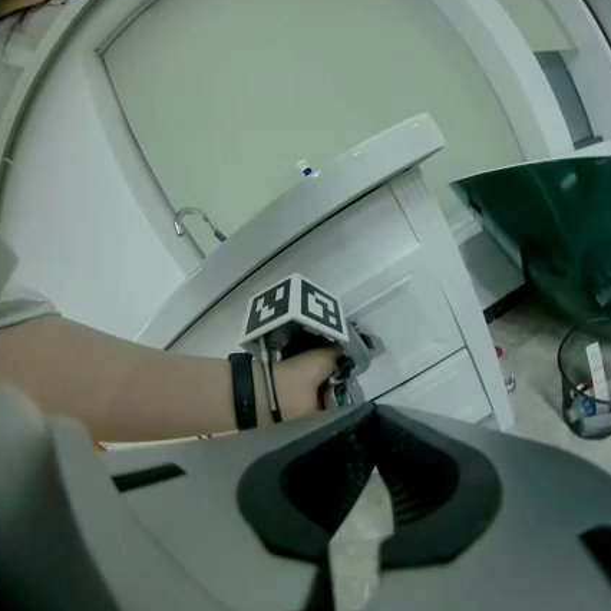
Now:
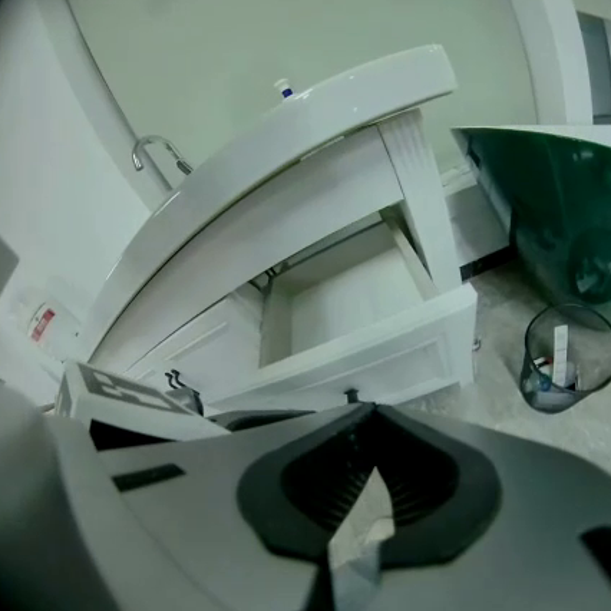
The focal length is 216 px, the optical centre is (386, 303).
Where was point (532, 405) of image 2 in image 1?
[581, 434]
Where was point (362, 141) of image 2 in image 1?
[376, 199]
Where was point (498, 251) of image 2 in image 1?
[516, 290]
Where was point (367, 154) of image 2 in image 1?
[382, 209]
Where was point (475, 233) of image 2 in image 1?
[490, 277]
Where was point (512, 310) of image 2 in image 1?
[541, 343]
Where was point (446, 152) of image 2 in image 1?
[450, 207]
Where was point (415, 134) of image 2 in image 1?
[419, 187]
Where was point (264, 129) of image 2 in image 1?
[294, 195]
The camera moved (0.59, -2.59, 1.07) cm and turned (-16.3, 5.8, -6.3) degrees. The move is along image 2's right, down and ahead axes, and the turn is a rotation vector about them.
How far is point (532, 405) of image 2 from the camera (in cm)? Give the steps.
Match in image 1: (581, 434)
Lens distortion: too large to triangulate
Depth by eye ≈ 53.2 cm
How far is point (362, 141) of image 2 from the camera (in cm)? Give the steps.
Match in image 1: (376, 199)
Lens distortion: too large to triangulate
Depth by eye ≈ 19.0 cm
